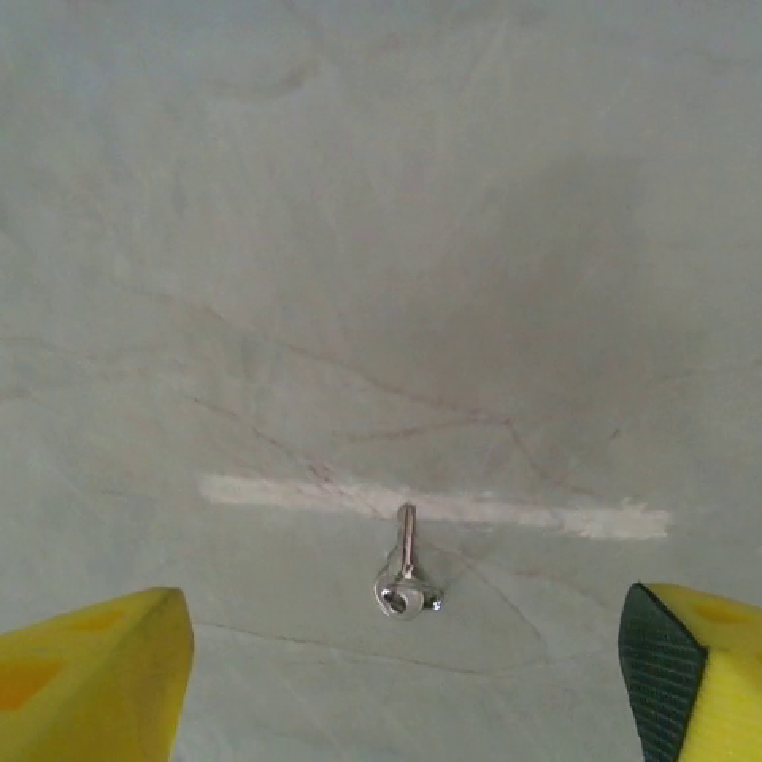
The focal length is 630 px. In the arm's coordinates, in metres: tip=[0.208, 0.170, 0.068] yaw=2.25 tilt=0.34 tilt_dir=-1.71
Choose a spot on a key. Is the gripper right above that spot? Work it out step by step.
Key: at (400, 577)
Going straight down, the gripper lands at: (462, 477)
Gap right in the picture ≈ -0.015 m
Gap up in the picture ≈ -0.029 m
Picture right, in the arm's axes = (cos(yaw), sin(yaw)) = (cos(2.25), sin(2.25)) = (-0.628, 0.778)
Picture up, in the arm's axes = (-sin(yaw), cos(yaw)) = (-0.778, -0.628)
Move = gap right · picture right + gap up · picture up = -0.015 · (-0.628, 0.778) + (-0.029) · (-0.778, -0.628) = (0.032, 0.007) m
Goal = tip + move = (0.208, 0.170) + (0.032, 0.007) = (0.240, 0.177) m
Length of the move = √(0.032² + 0.007²) = 0.033 m
Lined up (within 0.02 m)? 0.033 ≥ 0.02, so no
